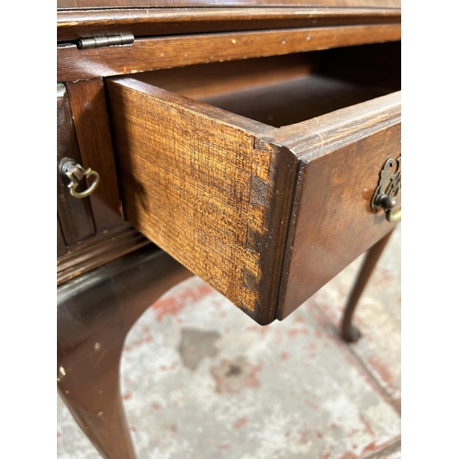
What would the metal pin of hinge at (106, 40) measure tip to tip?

roughly 4.0 centimeters

